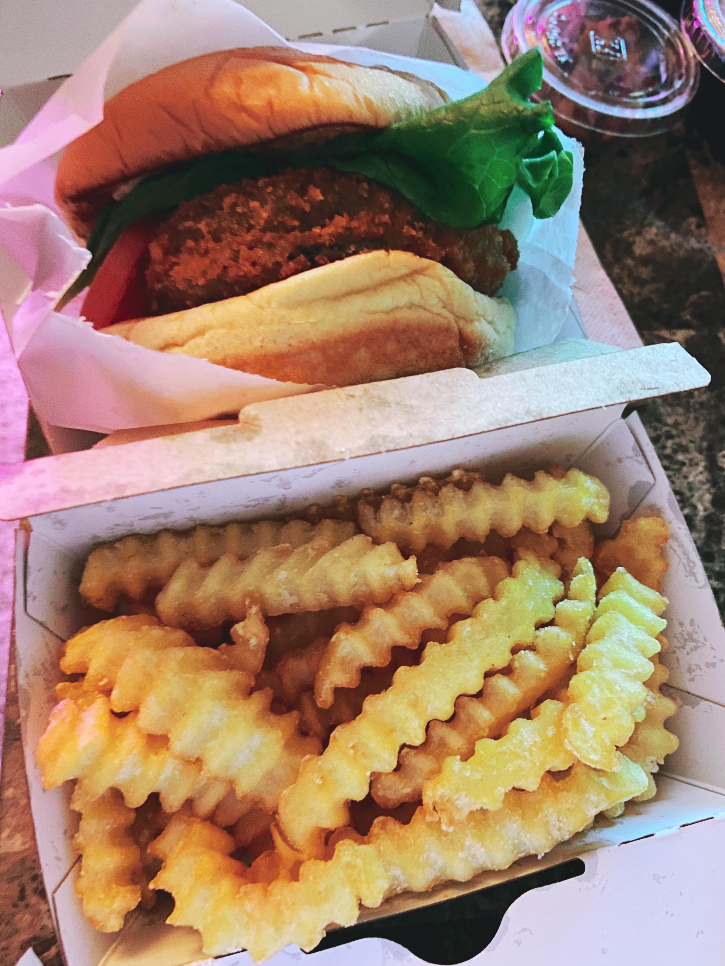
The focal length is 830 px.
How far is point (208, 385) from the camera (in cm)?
18.1
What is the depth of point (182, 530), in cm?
18.5
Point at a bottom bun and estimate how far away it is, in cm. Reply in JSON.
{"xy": [341, 324], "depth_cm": 18.2}
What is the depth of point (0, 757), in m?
0.205
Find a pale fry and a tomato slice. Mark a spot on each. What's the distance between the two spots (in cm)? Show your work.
Pale fry: pixel (365, 864), depth ≈ 15.4 cm
Tomato slice: pixel (120, 279), depth ≈ 19.9 cm
Offset across the image ≈ 13.3 cm
Depth offset = 19.9 − 15.4 = 4.5 cm
Straight-line distance = √(offset across the image² + depth offset²) = √(13.3² + 4.5²) = 14.0 cm
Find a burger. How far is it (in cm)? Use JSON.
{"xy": [306, 214], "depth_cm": 18.8}
